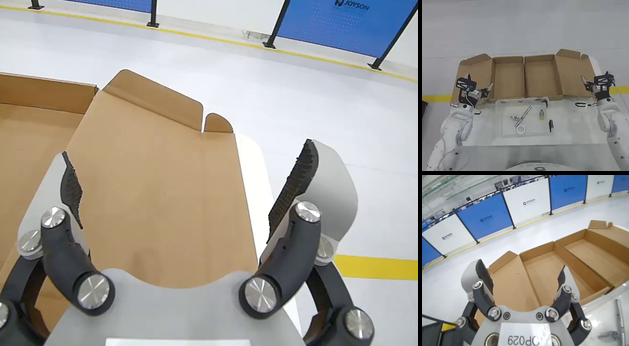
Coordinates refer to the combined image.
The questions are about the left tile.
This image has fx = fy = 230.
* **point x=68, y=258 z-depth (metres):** 0.07
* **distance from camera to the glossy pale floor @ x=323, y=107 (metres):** 1.89
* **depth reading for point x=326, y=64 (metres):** 2.52
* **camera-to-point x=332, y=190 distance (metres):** 0.09
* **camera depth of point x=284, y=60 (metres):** 2.32
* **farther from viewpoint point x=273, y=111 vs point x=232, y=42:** point x=232, y=42
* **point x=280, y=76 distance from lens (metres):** 2.07
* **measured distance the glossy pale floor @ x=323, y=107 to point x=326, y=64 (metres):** 1.00
